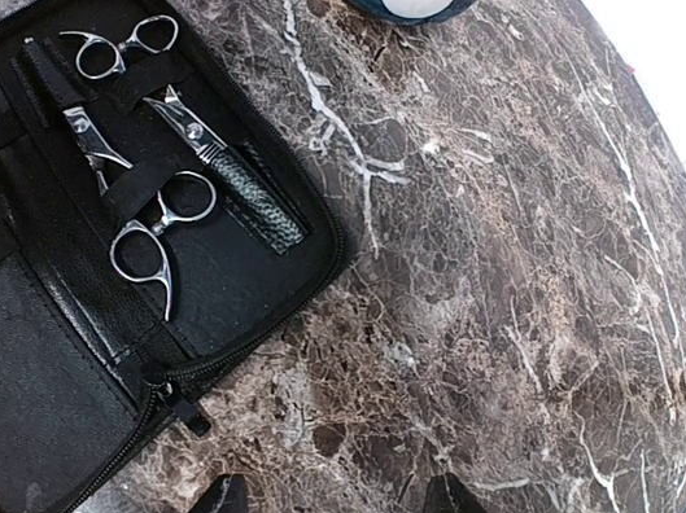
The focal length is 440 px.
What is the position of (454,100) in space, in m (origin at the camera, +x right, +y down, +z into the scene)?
(0.072, -0.101, 0.269)

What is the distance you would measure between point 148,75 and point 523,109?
24.8 cm

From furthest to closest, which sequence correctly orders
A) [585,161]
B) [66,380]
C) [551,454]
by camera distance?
[585,161]
[551,454]
[66,380]

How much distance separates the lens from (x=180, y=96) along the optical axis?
0.645 feet

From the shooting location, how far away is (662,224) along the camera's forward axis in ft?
1.097

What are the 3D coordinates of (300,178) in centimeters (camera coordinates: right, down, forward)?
(-1.9, -3.5, 19.8)

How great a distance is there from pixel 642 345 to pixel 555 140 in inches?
6.78

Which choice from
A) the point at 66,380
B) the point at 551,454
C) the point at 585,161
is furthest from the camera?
the point at 585,161

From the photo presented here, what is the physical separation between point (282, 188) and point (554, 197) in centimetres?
19.2

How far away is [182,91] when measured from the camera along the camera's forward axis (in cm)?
19.8

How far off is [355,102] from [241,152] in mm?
78

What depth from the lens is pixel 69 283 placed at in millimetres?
161

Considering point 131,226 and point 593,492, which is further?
point 593,492

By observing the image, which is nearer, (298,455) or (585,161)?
(298,455)

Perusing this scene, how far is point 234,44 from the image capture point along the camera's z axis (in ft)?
0.735

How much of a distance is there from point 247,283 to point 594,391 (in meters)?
0.236

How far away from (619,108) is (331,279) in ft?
1.130

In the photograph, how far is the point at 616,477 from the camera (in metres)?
0.251

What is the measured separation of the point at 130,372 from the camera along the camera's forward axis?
0.161m

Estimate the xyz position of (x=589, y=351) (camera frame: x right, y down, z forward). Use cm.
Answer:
(16.6, 6.3, 26.3)

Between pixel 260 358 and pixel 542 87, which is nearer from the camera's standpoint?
pixel 260 358

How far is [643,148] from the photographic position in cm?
35.3

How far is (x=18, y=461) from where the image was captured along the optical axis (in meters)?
0.128
